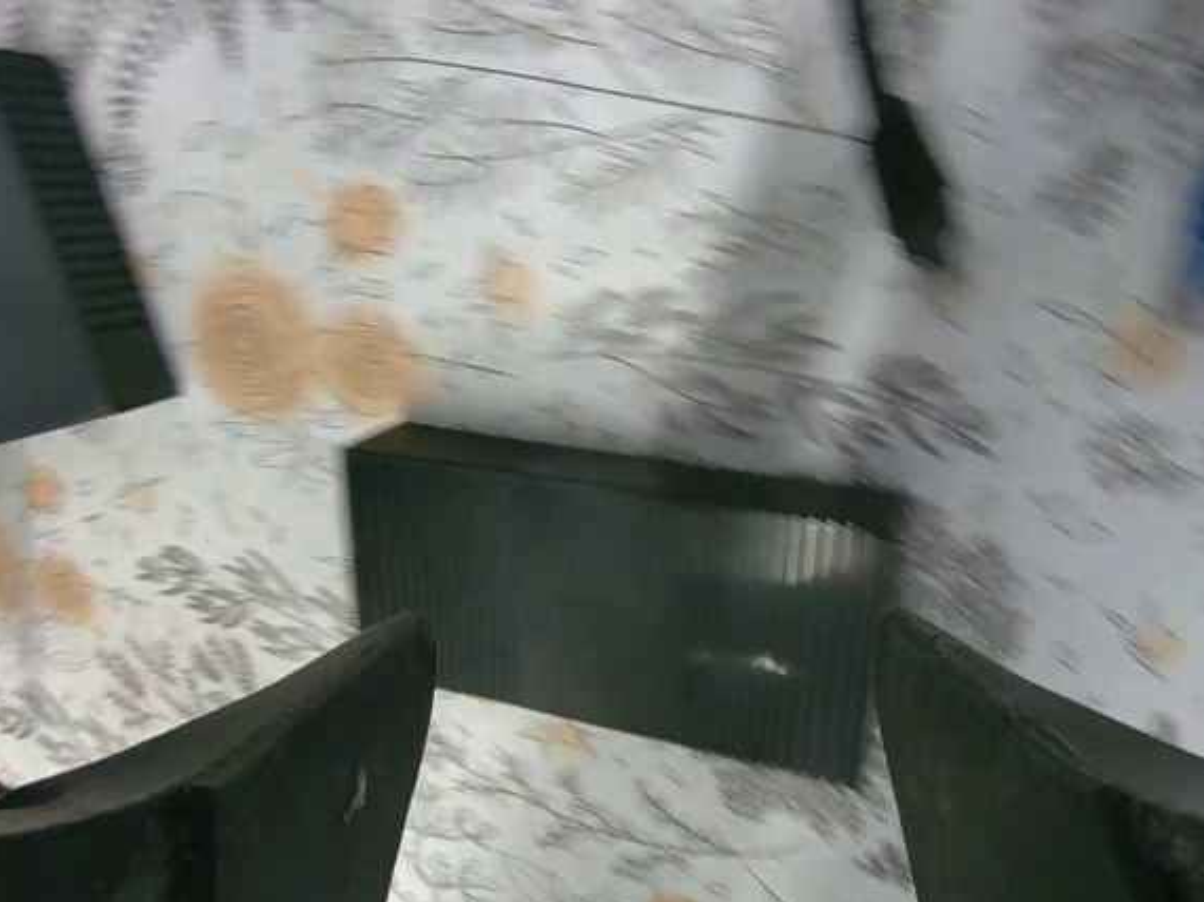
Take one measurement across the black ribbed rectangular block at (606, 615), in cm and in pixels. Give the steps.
Physical size ≈ 6.8 cm
Edge pixels: (592, 722), (628, 459)
Size in the image = sqrt((628 - 592)^2 + (722 - 459)^2) = 265 px
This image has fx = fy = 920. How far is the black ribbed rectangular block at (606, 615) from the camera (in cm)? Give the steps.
Distance = focal length * physical size / size in the image = 920 * 6.8 / 265 = 23.6 cm
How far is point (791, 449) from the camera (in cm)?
21.8
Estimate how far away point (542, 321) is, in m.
0.230
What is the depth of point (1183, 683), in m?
0.204
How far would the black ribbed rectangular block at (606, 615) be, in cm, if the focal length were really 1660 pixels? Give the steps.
Distance = focal length * physical size / size in the image = 1660 * 6.8 / 265 = 42.6 cm
